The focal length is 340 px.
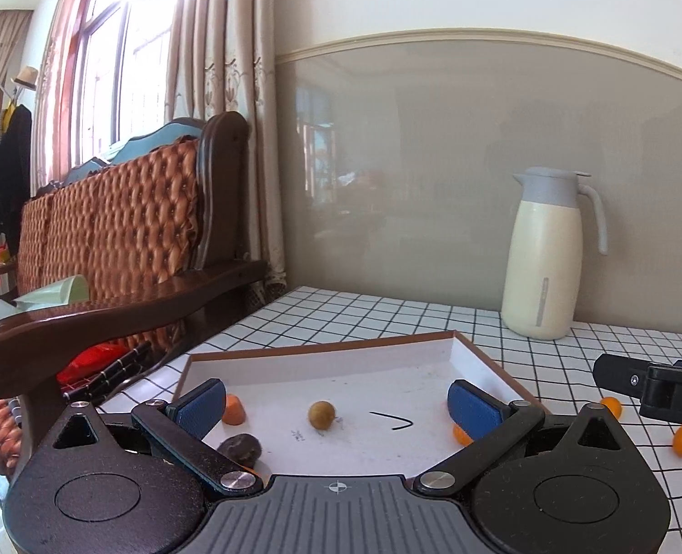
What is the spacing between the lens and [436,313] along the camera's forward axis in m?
0.60

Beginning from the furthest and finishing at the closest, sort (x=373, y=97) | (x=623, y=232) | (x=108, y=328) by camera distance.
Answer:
(x=373, y=97)
(x=623, y=232)
(x=108, y=328)

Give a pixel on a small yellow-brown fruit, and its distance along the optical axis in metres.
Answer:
(322, 415), 0.298 metres

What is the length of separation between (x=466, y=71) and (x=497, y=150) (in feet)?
0.56

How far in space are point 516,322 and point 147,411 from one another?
539mm

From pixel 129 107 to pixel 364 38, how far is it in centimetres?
111.1

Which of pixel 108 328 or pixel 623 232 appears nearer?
pixel 108 328

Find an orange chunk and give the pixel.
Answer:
[233, 409]

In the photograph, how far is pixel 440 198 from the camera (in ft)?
2.07

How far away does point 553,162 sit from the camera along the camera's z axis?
521mm

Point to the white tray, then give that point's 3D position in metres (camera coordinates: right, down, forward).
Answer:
[320,362], at (-0.024, 0.099, 0.387)

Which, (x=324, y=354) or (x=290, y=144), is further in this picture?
(x=290, y=144)

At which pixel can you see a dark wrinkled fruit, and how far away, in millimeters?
(240, 446), 239 millimeters

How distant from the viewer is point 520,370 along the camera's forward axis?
1.304ft

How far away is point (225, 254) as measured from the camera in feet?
2.25

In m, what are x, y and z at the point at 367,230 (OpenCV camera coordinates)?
(0.055, -0.097, 0.708)

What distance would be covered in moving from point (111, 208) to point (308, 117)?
57.9 cm

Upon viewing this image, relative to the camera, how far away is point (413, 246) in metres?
0.67

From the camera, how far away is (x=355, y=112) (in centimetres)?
65.7

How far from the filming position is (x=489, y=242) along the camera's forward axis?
0.61 meters

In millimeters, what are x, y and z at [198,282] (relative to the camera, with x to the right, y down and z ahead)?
(-250, 8, 560)
